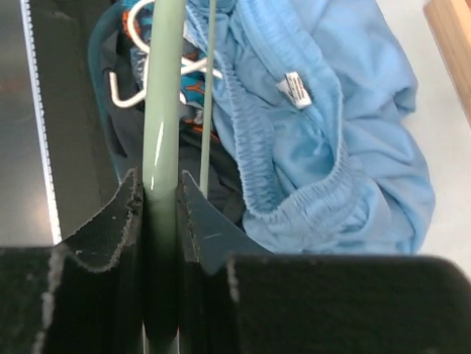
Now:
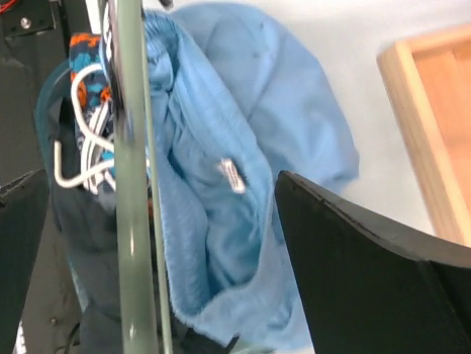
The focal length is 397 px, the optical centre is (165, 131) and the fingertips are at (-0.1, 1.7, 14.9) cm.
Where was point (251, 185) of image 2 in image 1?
[316, 99]
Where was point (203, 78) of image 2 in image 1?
out of view
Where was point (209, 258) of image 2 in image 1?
[276, 170]
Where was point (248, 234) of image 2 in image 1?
[313, 149]
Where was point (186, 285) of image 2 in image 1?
[258, 187]
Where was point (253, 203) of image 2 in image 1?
[317, 120]
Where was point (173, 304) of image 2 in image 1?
[246, 202]
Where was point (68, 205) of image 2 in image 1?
[127, 127]
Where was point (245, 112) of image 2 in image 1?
[307, 29]
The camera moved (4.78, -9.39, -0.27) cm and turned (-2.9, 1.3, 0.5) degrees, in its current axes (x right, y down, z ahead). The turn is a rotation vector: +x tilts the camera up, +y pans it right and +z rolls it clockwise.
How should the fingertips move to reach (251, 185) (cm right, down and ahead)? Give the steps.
Match in image 1: (316, 99)
Lens distortion: small
Without the rotation = (316, 99) rotated by (2.9, -1.3, -0.5) degrees = (306, 78)
Shift in y = 78 - 185 = -107 px
Pixels from centre = 78 - 131 = -53 px
Depth = (focal length × move down - pixels from centre × move ahead) / shift = (397 × (-9.39) - (-53) × (-0.27)) / (-107) = (-3727.83 - 14.31) / (-107) = -3742.14 / (-107) = 35.0 cm
Right of the camera = (x - centre x) × depth / focal length = (251 - 165) × 35.0 / 397 = 7.6 cm
Down from the camera = (y - centre y) × depth / focal length = (185 - 131) × 35.0 / 397 = 4.8 cm
Offset = (right, down, depth) - fingertips = (7.6, 4.8, 35.0) - (-0.1, 1.7, 14.9) = (7.7, 3.1, 20.1) cm
Between the fingers? no
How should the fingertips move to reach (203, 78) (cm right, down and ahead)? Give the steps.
Match in image 1: out of view, so can't triangulate
Estimated depth ≈ 34.5 cm
Right of the camera = (x - centre x) × depth / focal length = (203 - 165) × 34.5 / 397 = 3.3 cm
Down from the camera = (y - centre y) × depth / focal length = (78 - 131) × 34.5 / 397 = -4.6 cm
Offset = (right, down, depth) - fingertips = (3.3, -4.6, 34.5) - (-0.1, 1.7, 14.9) = (3.4, -6.3, 19.6) cm
Between the fingers? no
